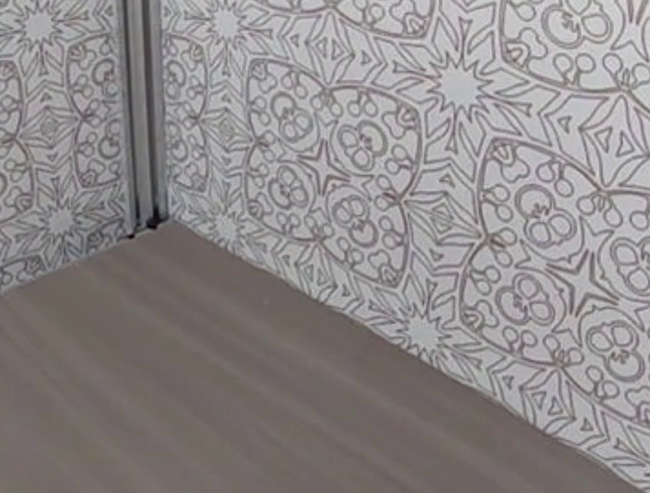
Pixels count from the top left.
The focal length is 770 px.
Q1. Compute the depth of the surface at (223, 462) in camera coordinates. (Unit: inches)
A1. 19.1

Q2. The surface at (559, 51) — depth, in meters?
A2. 0.469

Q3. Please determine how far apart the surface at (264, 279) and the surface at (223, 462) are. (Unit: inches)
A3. 9.1

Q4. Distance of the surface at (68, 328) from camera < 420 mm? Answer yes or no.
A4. No.

